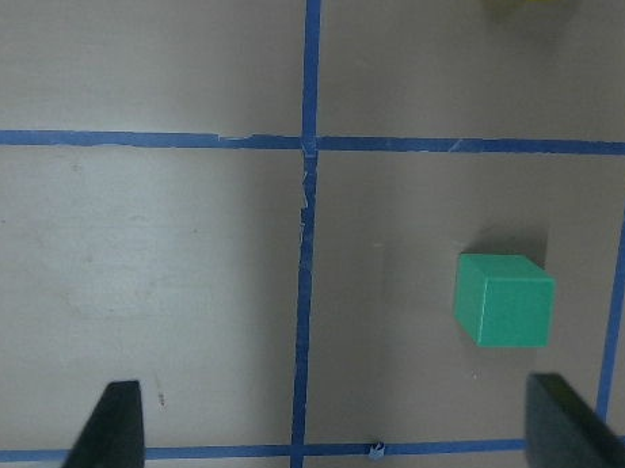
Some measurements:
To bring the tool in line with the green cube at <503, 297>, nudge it right.
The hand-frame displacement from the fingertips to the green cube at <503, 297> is 0.136 m right, 0.058 m down and 0.251 m forward.
